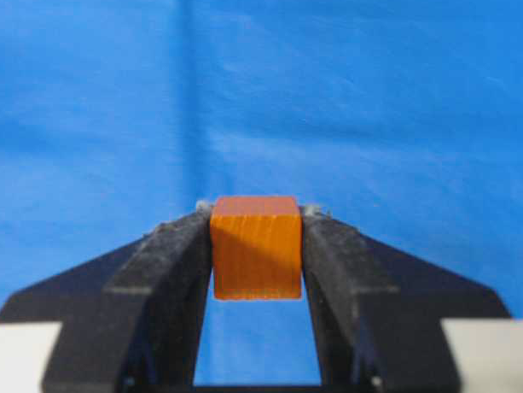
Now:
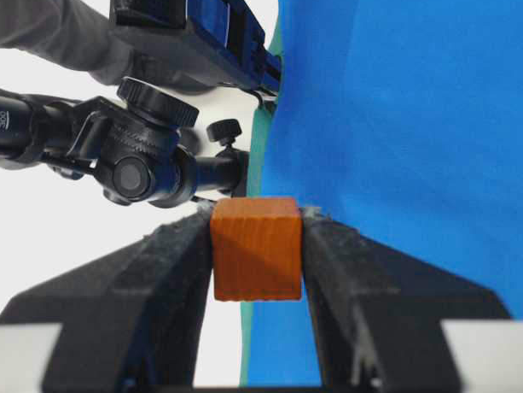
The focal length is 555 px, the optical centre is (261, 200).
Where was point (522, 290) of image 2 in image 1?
[129, 226]
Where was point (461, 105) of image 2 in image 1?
[37, 26]
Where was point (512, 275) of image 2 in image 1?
[117, 212]
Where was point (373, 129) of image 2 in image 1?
out of view
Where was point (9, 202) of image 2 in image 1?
out of view
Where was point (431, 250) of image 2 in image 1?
[31, 194]
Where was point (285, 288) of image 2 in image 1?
moved
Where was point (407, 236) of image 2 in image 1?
[3, 180]
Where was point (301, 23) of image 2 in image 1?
out of view
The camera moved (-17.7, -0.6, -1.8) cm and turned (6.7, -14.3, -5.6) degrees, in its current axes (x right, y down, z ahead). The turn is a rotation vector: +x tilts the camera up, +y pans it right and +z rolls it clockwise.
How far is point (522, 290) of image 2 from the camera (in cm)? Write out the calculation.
Same point in image 1: (129, 226)
Lens distortion: small
Corrected for the turn = (129, 226) rotated by (-6.7, 14.3, 5.6) degrees = (264, 284)
Disparity in x = 264 − 522 = -258 px
Pixels from centre = 264 − 261 = 3 px
Depth = (focal length × move right − pixels from centre × move ahead) ÷ disparity = (555 × (-17.7) − 3 × (-1.8)) ÷ (-258) = (-9823.5 − (-5.4)) ÷ (-258) = -9818.1 ÷ (-258) = 38.1 cm
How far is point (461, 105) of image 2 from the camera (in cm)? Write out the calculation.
Same point in image 1: (37, 26)
Lens distortion: small
Corrected for the turn = (37, 26) rotated by (-6.7, 14.3, 5.6) degrees = (203, 91)
Disparity in x = 203 − 461 = -258 px
Pixels from centre = 203 − 261 = -58 px
Depth = (focal length × move right − pixels from centre × move ahead) ÷ disparity = (555 × (-17.7) − (-58) × (-1.8)) ÷ (-258) = (-9823.5 − 104.4) ÷ (-258) = -9927.9 ÷ (-258) = 38.5 cm
